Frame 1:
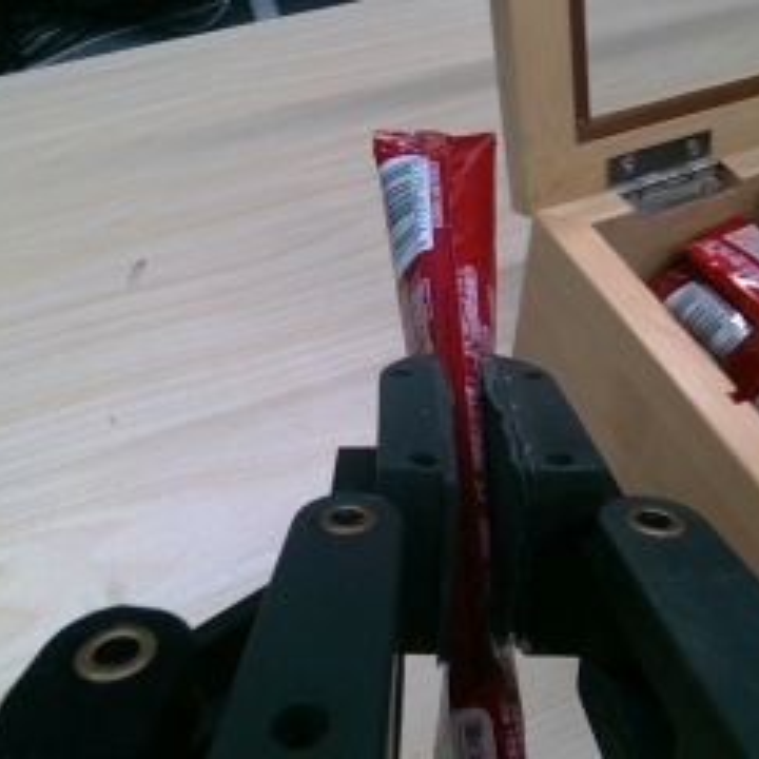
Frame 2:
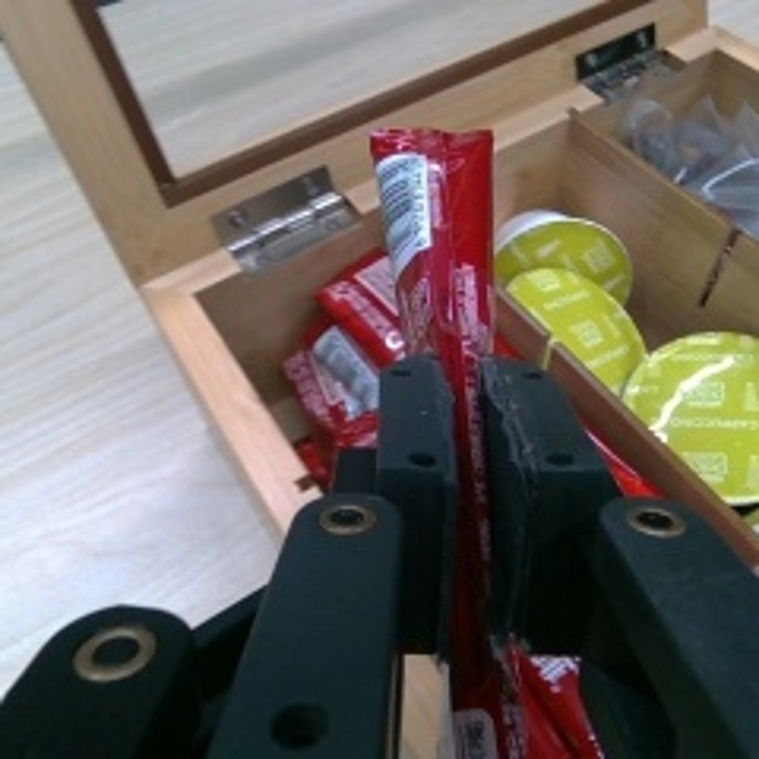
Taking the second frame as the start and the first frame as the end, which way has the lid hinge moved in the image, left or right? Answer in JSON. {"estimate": "right"}
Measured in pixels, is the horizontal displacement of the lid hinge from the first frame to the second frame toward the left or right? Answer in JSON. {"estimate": "left"}
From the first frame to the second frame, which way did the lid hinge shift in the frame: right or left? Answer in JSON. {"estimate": "left"}
